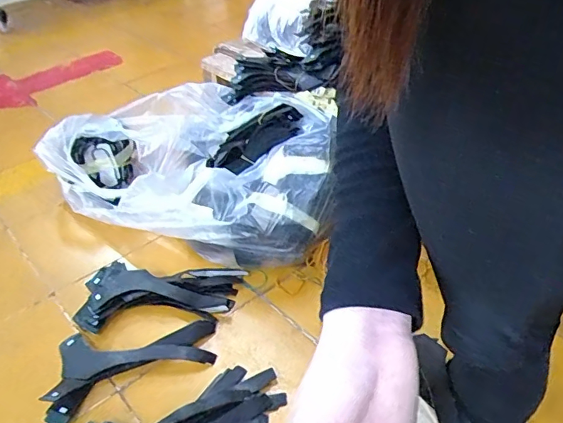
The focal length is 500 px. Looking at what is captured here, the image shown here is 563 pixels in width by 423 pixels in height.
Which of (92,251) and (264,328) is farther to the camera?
(92,251)

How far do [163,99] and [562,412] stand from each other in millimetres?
732

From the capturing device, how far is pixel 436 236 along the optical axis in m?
0.332

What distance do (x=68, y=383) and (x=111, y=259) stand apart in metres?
0.215

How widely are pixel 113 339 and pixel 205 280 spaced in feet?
0.441

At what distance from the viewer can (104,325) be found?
615 mm

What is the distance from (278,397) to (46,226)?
49.7 centimetres

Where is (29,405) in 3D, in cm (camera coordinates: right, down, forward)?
(-26.6, 20.5, 52.7)

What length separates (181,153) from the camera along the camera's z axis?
2.691ft

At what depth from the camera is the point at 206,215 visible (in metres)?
0.676

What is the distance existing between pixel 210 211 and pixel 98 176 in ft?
0.928

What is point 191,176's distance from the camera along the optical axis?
678mm

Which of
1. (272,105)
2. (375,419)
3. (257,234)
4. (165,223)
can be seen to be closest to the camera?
(375,419)

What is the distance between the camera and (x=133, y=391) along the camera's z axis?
21.55 inches

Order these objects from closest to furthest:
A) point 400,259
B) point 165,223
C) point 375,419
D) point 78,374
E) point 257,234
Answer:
1. point 375,419
2. point 400,259
3. point 78,374
4. point 257,234
5. point 165,223

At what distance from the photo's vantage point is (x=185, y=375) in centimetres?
55.7

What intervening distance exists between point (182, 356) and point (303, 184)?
0.260 m

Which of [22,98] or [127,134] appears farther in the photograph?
[22,98]

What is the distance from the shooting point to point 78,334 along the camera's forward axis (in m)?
0.611

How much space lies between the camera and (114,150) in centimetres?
85.9

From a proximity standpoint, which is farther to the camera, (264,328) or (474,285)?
(264,328)

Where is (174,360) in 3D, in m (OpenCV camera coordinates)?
(-0.122, 0.171, 0.571)

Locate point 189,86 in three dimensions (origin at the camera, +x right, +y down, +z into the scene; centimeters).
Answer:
(-16.3, -22.0, 88.1)
